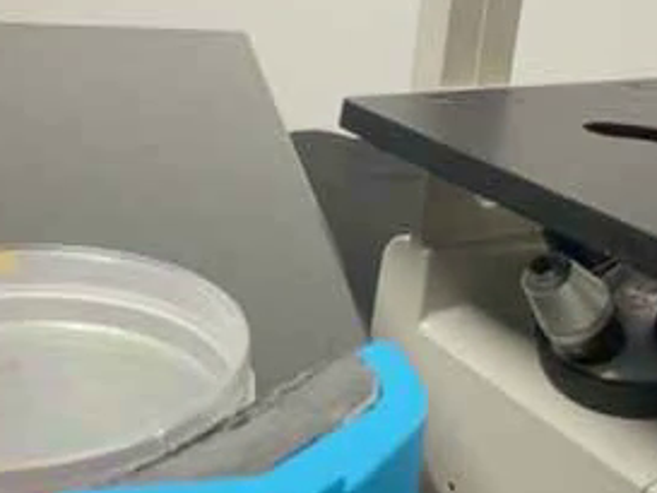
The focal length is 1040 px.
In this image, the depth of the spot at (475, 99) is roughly 407 millimeters.
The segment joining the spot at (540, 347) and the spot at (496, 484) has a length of 54 millimeters.
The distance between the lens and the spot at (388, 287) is 435 millimeters.
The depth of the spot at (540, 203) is 304 millimeters.
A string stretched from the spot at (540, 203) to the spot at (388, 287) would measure 139 millimeters.
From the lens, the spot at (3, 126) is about 417 millimeters away.
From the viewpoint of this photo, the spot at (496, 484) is 387 millimeters away.
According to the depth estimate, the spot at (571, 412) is 361 millimeters from the camera.
